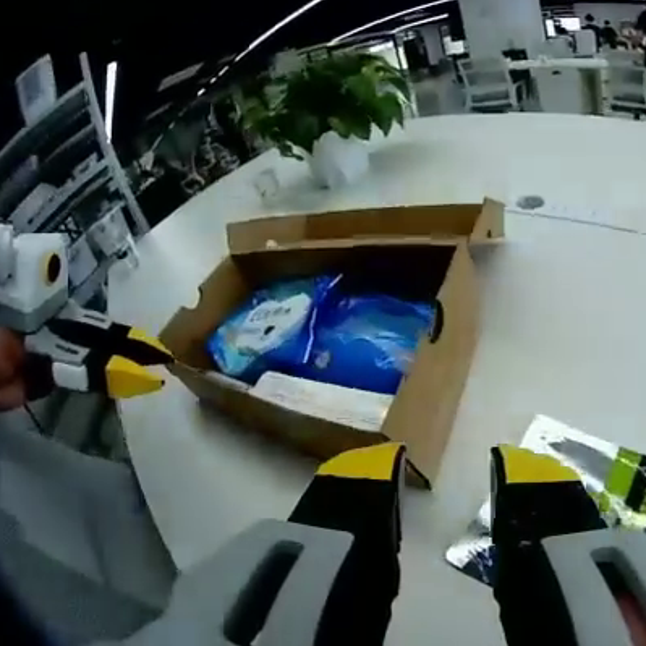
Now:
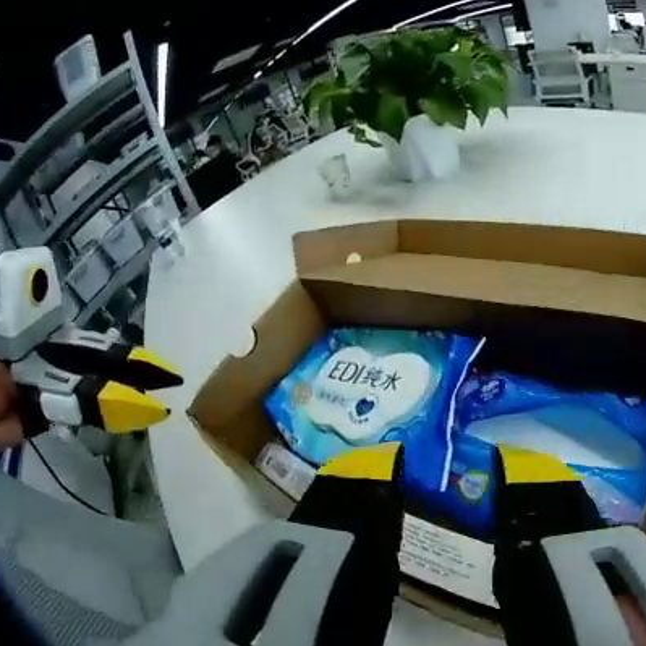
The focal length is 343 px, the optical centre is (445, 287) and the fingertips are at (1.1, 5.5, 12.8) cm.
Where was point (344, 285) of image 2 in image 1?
[259, 254]
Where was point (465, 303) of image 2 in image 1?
[330, 252]
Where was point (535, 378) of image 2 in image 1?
[372, 295]
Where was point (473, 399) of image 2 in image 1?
[333, 310]
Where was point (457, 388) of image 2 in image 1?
[321, 304]
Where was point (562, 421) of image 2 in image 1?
[381, 315]
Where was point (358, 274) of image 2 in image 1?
[270, 248]
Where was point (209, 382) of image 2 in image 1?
[167, 327]
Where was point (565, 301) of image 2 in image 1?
[390, 241]
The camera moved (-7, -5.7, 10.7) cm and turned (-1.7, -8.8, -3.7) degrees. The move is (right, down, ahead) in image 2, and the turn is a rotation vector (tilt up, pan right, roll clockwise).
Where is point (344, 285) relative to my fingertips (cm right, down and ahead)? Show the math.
Match in image 1: (259, 254)
Lens distortion: too large to triangulate
Depth by eye: about 25.6 cm
Right of the camera: about -7.8 cm
Down from the camera: about -0.1 cm
Offset = (right, down, depth) - fingertips = (-7.8, -0.1, 25.6) - (1.1, 5.5, 12.8) = (-8.9, -5.6, 12.8) cm
Between the fingers? no
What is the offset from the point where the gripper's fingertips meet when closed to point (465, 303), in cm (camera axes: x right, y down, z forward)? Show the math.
Match in image 1: (330, 252)
Lens distortion: too large to triangulate
Depth by eye: about 20.7 cm
Right of the camera = (x - centre x) * depth / focal length = (465 - 445) * 20.7 / 343 = 1.2 cm
Down from the camera = (y - centre y) * depth / focal length = (303 - 287) * 20.7 / 343 = 1.0 cm
Offset = (right, down, depth) - fingertips = (1.2, 1.0, 20.7) - (1.1, 5.5, 12.8) = (0.1, -4.5, 7.9) cm
Between the fingers? no
